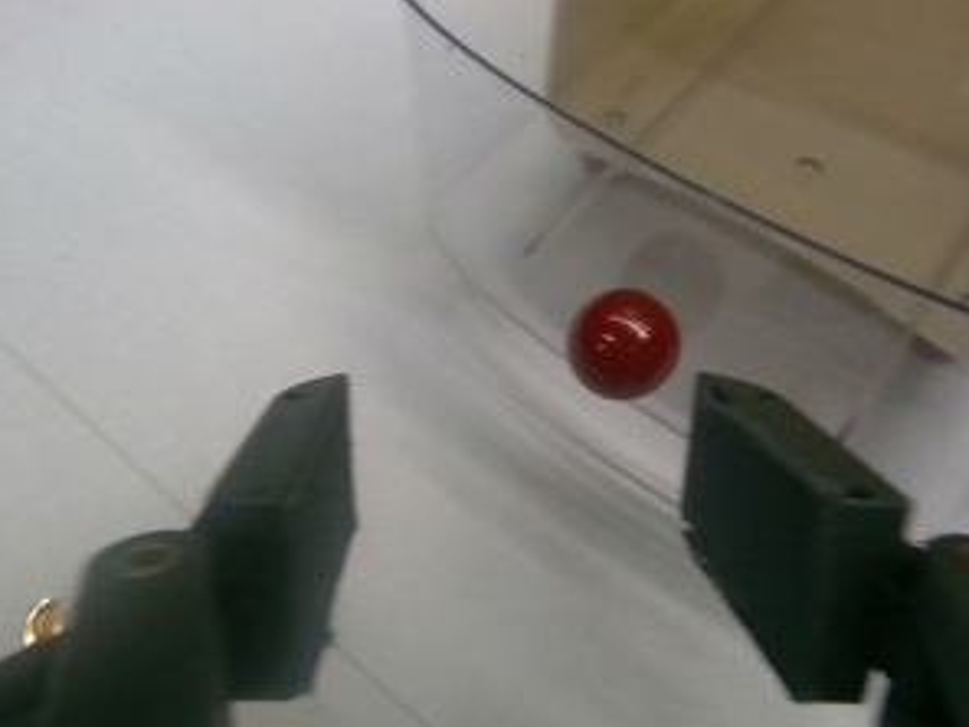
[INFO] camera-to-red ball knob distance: 92 mm
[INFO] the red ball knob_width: 15 mm
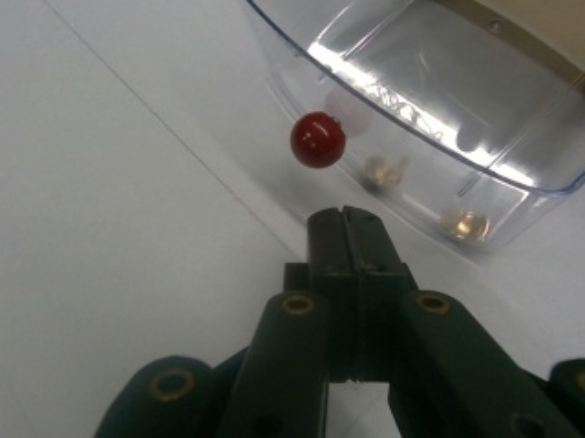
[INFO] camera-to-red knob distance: 118 mm
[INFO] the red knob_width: 17 mm
